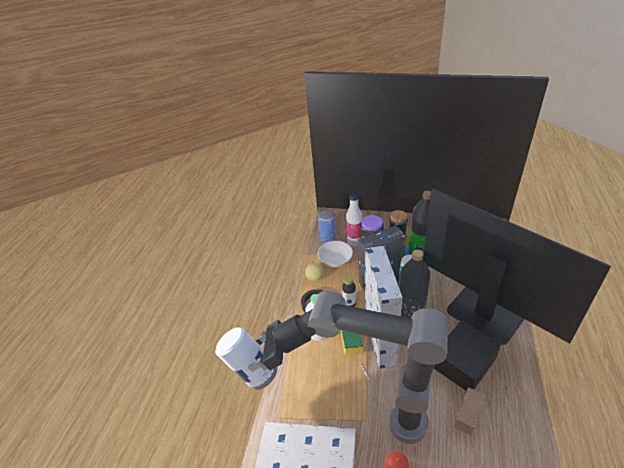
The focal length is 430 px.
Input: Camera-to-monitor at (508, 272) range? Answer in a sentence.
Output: The camera sees the monitor at (508, 272) at a depth of 4.1 ft.
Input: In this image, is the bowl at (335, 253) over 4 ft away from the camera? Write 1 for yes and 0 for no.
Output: 1
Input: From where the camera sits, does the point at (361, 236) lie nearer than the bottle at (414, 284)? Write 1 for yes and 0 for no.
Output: 0
